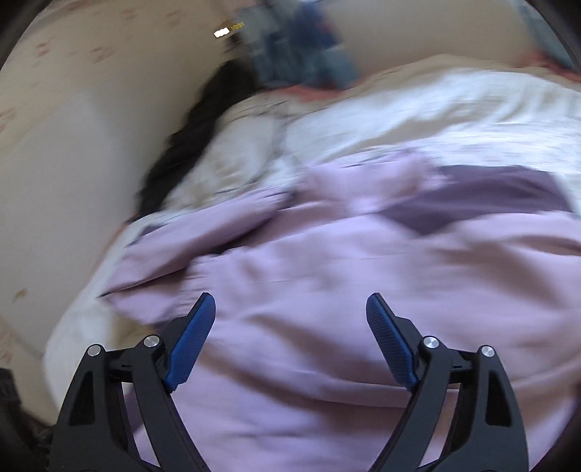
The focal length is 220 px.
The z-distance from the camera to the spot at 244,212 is 29.2cm.
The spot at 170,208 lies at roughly 58.9cm from the camera.
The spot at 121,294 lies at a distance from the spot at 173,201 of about 40.1cm.
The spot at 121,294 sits 25.9cm from the camera.
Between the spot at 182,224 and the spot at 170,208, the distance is 32.6cm.
